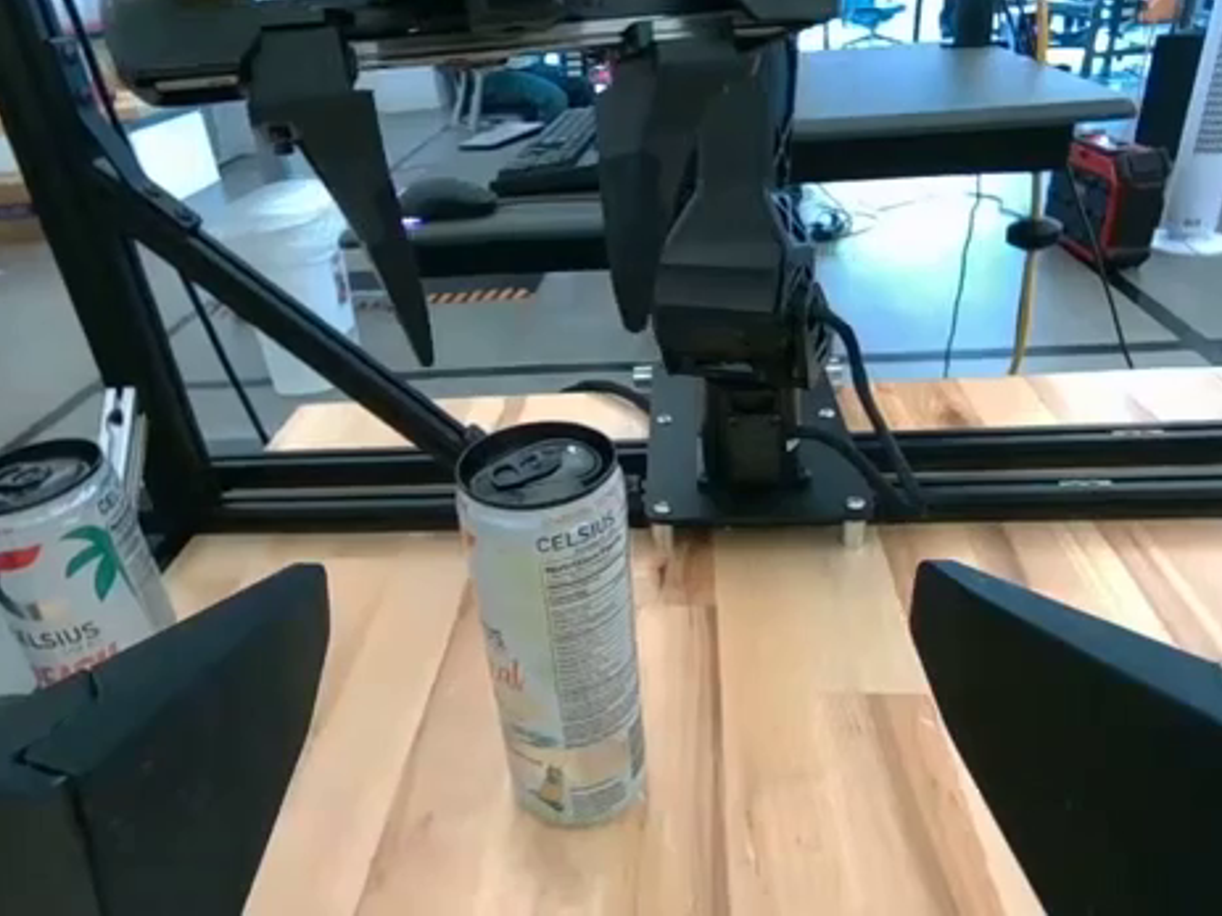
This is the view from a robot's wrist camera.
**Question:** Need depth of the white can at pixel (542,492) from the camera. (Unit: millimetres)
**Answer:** 274

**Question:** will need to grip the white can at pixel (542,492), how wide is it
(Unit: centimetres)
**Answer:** 5.0

